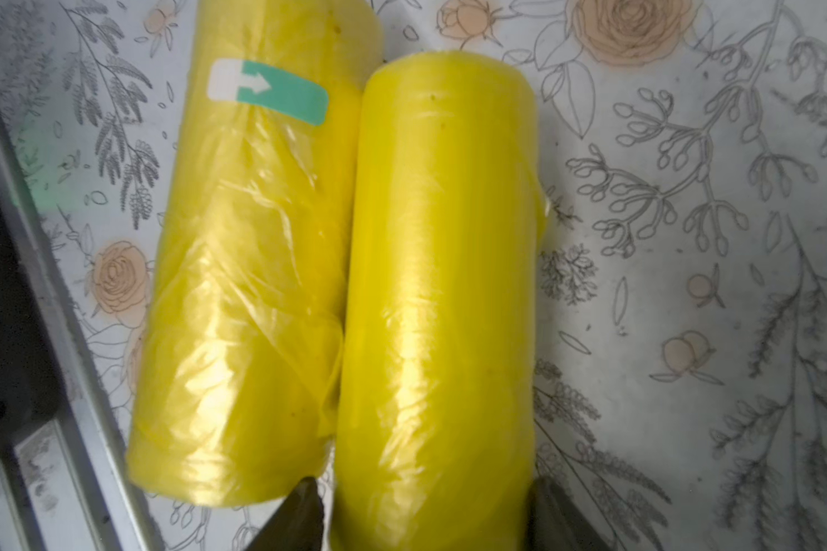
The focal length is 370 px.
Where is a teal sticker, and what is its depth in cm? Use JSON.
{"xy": [272, 93], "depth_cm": 9.2}
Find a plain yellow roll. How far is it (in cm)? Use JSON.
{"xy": [439, 296], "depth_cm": 8.1}
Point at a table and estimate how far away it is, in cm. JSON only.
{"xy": [764, 123], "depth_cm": 11.5}
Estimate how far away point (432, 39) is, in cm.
13.8
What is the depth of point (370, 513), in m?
0.079
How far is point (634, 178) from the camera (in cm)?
12.0
